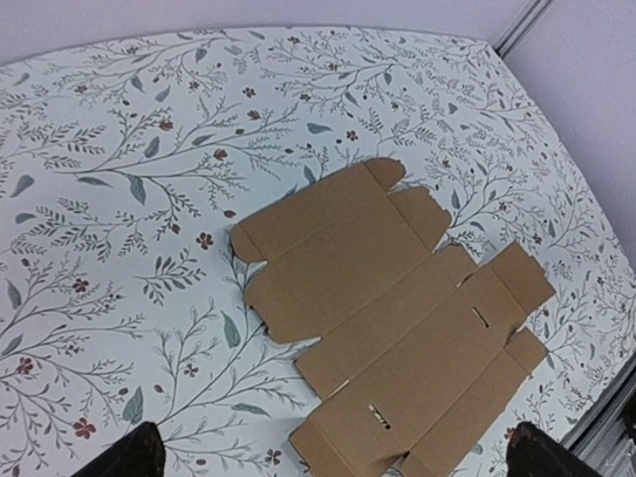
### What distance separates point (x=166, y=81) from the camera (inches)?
That's 17.6 inches.

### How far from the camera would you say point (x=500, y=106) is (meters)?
The depth is 0.665 meters.

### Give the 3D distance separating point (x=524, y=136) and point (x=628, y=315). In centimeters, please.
I get 37.8 centimeters.

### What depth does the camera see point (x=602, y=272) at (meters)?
Approximately 0.566 meters.

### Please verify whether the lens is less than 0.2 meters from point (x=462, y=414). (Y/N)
N.

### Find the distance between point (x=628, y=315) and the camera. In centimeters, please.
Looks like 54.6 centimeters.

